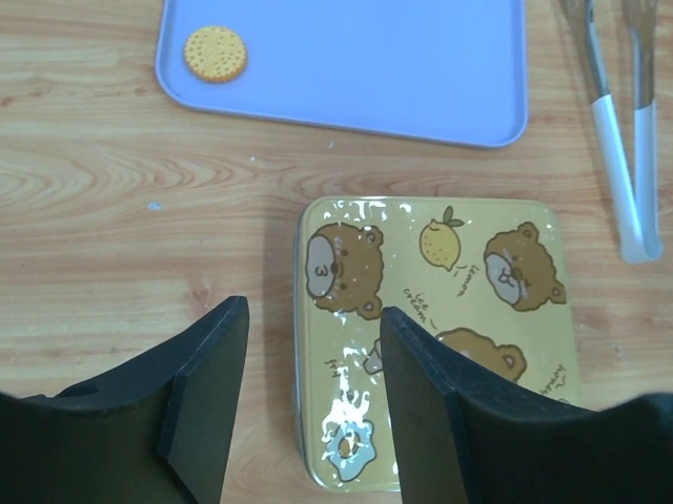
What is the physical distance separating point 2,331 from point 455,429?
0.335m

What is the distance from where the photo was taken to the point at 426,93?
1.285 feet

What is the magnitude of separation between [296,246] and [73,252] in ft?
0.535

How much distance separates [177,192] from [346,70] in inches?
6.82

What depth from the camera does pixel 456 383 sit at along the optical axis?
3.33 inches

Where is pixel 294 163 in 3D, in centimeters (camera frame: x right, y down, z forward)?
(-3.3, -7.0, 36.0)

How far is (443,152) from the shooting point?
387mm

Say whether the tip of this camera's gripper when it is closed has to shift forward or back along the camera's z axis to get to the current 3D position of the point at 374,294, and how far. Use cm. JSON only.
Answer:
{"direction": "forward", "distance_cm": 14.3}

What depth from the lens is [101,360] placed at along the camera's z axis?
0.304 meters

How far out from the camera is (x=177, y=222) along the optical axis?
33.4 cm

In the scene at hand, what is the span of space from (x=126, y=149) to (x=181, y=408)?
12.19 inches

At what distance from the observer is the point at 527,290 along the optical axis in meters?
0.310

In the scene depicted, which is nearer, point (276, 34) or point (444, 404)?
point (444, 404)

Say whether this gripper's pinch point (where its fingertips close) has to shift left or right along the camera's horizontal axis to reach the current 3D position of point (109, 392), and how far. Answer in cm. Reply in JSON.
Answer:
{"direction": "left", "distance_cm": 2.9}

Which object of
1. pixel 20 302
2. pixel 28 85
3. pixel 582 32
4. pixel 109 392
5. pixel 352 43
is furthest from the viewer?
pixel 582 32

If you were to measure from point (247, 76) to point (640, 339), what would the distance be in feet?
1.285

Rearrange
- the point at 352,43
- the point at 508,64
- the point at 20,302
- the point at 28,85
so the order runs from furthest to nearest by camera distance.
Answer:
the point at 508,64 > the point at 352,43 > the point at 28,85 > the point at 20,302

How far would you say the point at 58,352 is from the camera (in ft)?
0.985

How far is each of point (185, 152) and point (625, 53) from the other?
422 millimetres

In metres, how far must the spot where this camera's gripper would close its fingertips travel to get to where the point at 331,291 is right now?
0.137

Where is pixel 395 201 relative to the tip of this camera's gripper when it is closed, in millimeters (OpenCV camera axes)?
(47, -54, 158)

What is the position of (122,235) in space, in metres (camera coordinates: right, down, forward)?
(-0.157, -0.012, 0.324)

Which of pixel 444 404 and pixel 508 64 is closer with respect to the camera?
pixel 444 404

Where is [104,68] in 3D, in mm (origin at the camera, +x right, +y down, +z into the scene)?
(-182, -144, 346)

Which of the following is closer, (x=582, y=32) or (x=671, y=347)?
(x=671, y=347)

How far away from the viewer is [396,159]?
0.378 meters

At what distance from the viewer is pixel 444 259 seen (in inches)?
12.03
